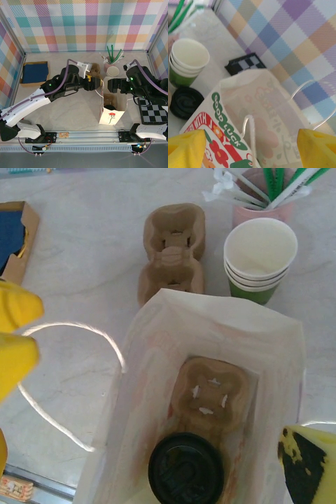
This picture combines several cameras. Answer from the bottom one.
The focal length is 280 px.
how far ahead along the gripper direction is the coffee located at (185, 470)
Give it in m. 0.145
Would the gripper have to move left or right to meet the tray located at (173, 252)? right
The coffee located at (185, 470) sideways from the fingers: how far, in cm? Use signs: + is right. 5.4
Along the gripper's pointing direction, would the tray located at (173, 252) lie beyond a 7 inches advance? Yes
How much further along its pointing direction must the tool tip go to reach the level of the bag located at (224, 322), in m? 0.163
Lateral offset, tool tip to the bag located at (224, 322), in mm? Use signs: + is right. 77
